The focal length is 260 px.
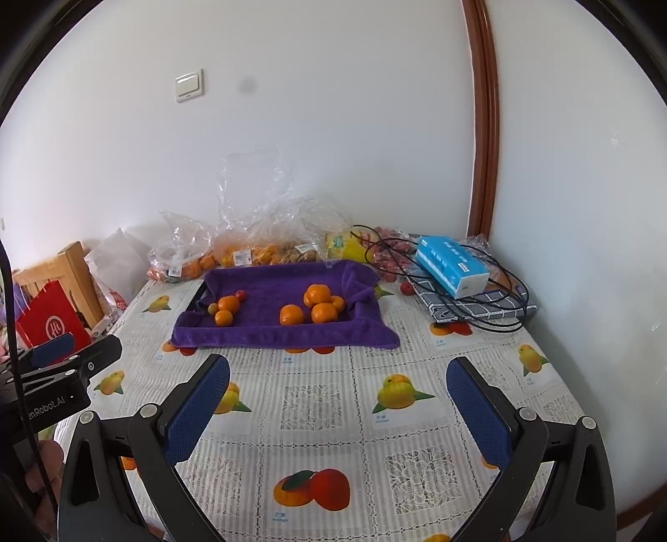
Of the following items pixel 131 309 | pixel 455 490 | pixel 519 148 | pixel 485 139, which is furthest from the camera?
pixel 485 139

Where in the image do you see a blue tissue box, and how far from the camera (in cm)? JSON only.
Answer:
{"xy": [452, 264], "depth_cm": 46.0}

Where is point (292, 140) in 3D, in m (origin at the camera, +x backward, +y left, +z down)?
(-0.576, 0.115, -0.365)

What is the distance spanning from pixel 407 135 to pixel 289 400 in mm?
652

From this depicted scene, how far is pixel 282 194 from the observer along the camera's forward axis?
493 millimetres

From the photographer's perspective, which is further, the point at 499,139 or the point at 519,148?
the point at 499,139

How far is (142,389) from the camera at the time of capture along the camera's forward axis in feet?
0.99

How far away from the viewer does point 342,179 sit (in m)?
0.64

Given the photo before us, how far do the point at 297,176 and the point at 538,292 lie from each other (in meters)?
0.66

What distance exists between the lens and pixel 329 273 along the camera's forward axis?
0.56m

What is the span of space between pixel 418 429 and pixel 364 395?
8.7 centimetres

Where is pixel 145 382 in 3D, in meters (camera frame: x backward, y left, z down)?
(-0.318, 0.323, 0.167)

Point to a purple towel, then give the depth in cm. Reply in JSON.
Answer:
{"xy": [259, 334], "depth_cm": 38.7}

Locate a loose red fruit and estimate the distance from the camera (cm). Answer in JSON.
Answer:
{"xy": [405, 288], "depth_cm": 50.3}

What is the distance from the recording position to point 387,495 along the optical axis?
199 mm

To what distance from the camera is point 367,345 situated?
39.7 cm

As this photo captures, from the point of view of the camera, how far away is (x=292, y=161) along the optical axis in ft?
1.99

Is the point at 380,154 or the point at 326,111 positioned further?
the point at 380,154

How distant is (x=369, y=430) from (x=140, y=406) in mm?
345

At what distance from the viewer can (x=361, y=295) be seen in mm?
436
